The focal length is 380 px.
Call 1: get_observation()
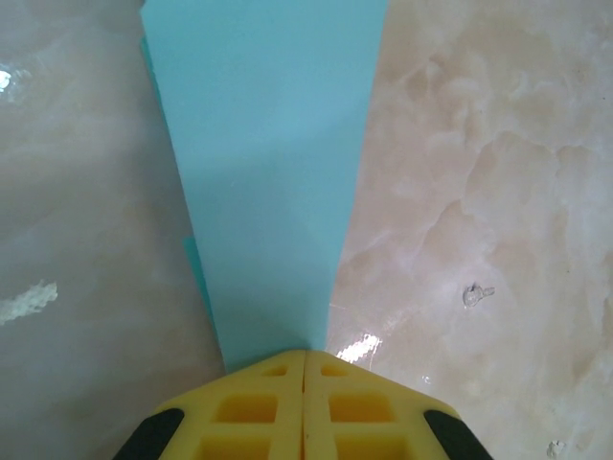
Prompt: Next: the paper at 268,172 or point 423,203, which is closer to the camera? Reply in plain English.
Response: the paper at 268,172

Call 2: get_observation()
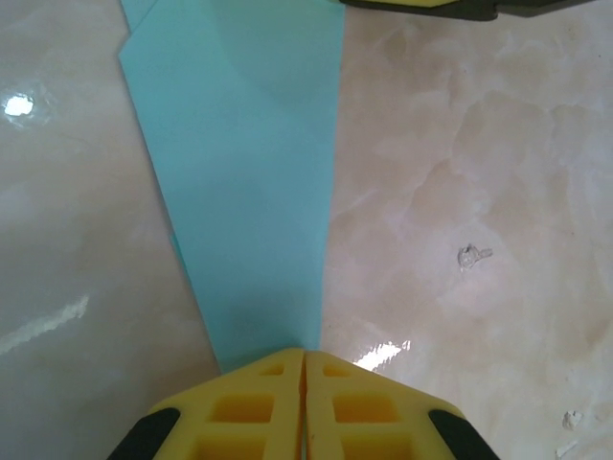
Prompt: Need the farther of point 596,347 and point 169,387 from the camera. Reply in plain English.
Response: point 596,347

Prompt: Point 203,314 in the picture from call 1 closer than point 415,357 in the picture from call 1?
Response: Yep

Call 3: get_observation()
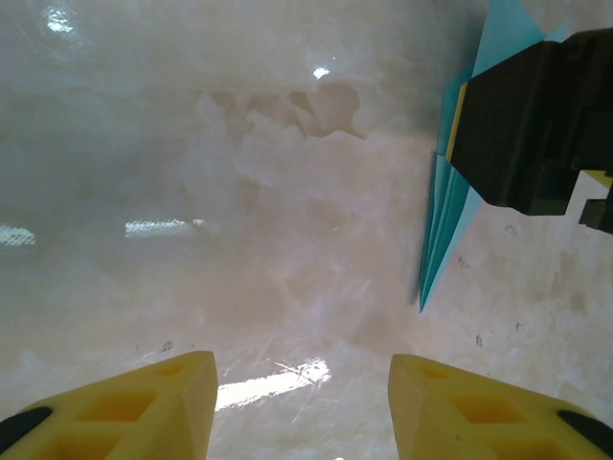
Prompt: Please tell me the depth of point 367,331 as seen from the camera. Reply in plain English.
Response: Looks like 19.8 centimeters.

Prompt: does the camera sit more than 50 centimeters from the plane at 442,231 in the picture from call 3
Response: Nope

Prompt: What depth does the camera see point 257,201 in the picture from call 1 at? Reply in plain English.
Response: It's about 8.4 centimeters away.

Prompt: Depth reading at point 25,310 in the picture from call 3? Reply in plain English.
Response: Roughly 12.4 centimeters from the viewpoint.

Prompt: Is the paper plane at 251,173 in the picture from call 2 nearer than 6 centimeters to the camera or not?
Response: Nope

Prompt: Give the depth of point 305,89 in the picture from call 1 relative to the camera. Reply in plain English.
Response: About 8.7 centimeters.

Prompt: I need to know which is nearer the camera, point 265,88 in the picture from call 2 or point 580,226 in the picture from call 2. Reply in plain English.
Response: Point 265,88 in the picture from call 2 sits closer.

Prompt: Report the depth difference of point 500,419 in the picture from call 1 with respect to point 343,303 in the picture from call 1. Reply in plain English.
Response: Point 500,419 in the picture from call 1 is farther by 2.5 centimeters.

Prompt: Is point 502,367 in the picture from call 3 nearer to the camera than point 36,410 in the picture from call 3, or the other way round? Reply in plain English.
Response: Point 36,410 in the picture from call 3 sits closer.

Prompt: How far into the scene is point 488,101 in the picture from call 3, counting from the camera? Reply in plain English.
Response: It's roughly 13.8 centimeters from the lens.

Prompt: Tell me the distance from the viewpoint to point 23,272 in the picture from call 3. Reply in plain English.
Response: 12.3 centimeters or so.

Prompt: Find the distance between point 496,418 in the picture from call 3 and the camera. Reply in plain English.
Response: Approximately 7.1 centimeters.

